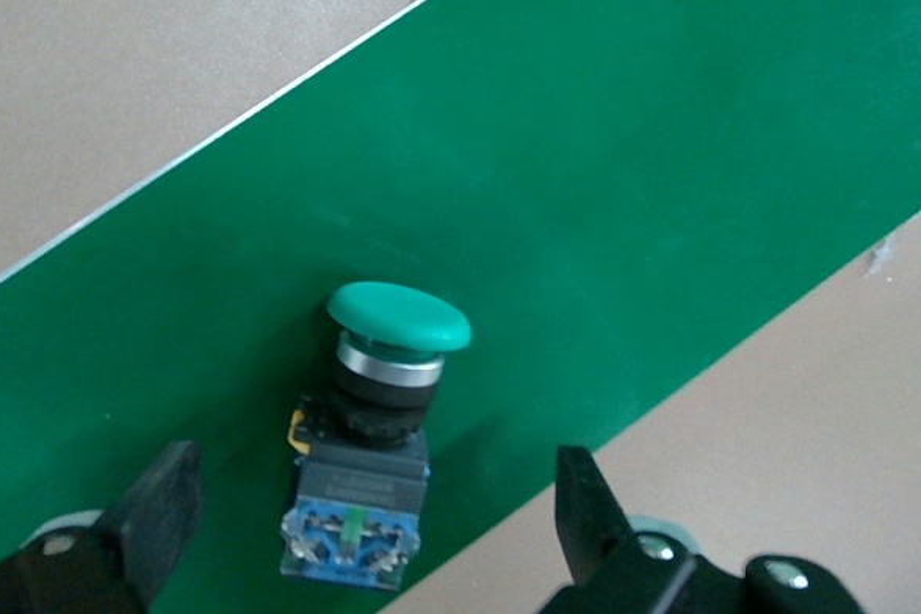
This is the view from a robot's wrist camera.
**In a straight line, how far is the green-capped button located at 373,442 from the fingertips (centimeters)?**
The gap is 0.7 cm.

